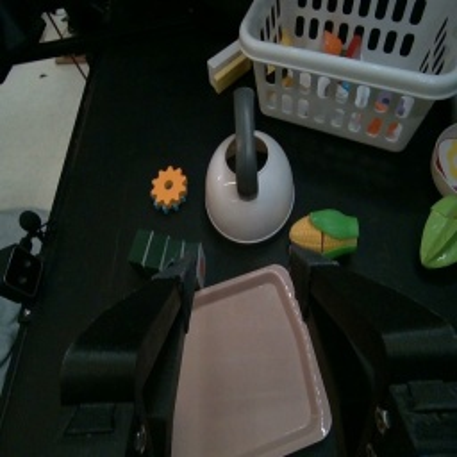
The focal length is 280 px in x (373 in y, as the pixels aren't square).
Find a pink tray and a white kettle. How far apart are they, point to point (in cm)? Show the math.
Pink tray: pixel (259, 366), depth ≈ 31.2 cm
White kettle: pixel (249, 184), depth ≈ 31.7 cm
Difference in the image plane ≈ 15.3 cm
Depth difference = 31.7 - 31.2 = 0.5 cm
Distance = sqrt(difference in the image plane^2 + depth difference^2) = sqrt(15.3^2 + 0.5^2) = 15.3 cm
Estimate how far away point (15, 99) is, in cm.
170.2
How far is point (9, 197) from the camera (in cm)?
137.0
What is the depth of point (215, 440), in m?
0.287
